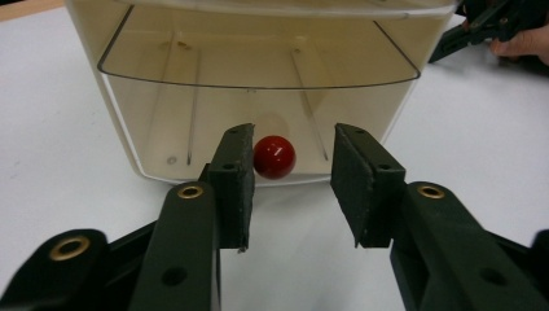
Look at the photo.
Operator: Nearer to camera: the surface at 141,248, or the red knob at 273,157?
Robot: the surface at 141,248
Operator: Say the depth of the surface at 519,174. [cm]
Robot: 20 cm
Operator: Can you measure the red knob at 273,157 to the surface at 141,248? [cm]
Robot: 6 cm
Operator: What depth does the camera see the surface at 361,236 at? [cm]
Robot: 8 cm
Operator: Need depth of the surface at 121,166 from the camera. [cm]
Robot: 17 cm
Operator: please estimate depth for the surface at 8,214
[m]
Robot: 0.14 m
